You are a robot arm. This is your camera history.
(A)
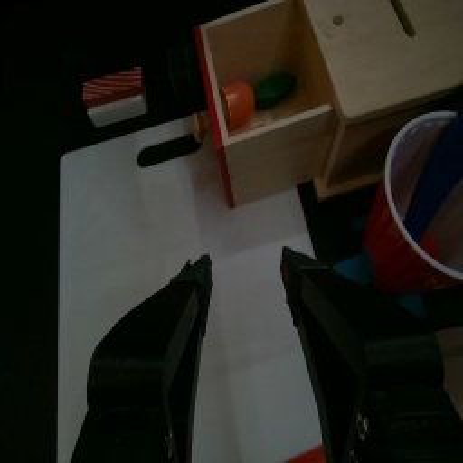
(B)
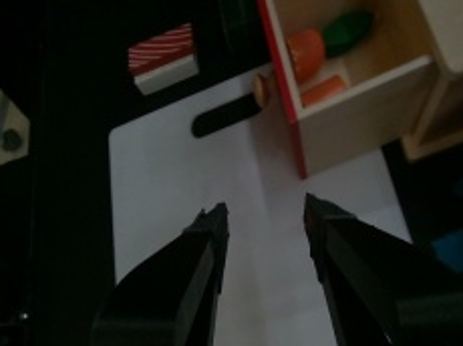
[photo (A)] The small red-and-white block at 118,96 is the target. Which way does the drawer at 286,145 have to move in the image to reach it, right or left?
left
